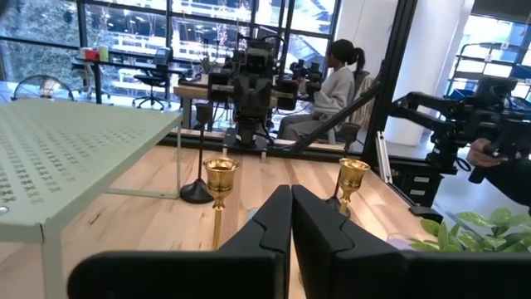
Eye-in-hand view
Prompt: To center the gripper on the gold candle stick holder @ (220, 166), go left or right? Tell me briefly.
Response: Left!

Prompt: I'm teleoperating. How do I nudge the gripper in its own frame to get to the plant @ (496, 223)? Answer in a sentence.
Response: Shift 0.188 m to the right, 0.081 m down and 0.100 m forward.

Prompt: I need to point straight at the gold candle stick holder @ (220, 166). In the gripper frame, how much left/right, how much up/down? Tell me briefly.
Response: Go 0.054 m to the left and 0.041 m down.

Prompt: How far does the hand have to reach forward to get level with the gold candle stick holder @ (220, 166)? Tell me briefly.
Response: Roughly 0.130 m.

